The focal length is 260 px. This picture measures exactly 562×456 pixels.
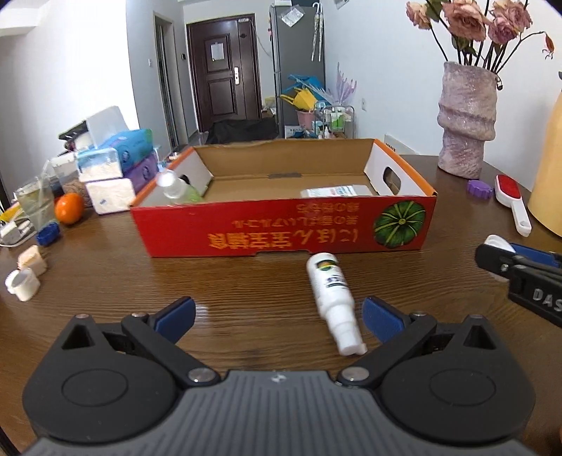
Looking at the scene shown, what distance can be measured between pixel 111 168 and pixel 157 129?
2.96 metres

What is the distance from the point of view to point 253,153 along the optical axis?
44.6 centimetres

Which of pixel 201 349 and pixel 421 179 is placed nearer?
pixel 201 349

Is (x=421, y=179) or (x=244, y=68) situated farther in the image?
(x=244, y=68)

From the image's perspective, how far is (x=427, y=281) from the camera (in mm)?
235

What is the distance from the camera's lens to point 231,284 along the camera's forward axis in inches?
10.05

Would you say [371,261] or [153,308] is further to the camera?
[371,261]

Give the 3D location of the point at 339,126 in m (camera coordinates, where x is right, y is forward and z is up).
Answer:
(0.435, 1.779, 0.792)

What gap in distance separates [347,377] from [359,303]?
0.579 ft

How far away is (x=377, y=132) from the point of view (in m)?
1.51

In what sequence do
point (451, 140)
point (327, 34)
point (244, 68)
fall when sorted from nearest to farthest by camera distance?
1. point (451, 140)
2. point (327, 34)
3. point (244, 68)

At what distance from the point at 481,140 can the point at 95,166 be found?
28.45 inches

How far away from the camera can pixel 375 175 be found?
406 mm

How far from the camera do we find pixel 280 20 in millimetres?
2159

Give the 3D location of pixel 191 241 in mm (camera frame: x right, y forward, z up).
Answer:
(-97, 275, -8)

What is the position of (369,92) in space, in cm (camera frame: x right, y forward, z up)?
(60.1, 150.6, 94.8)

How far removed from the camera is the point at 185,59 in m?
3.56

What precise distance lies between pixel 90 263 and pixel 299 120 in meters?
2.75

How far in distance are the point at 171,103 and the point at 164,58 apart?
2.384 feet

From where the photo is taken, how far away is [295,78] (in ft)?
7.54

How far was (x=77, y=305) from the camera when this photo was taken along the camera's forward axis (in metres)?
0.23

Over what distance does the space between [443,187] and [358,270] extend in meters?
0.30

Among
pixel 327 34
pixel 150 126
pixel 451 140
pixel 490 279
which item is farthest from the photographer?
pixel 150 126
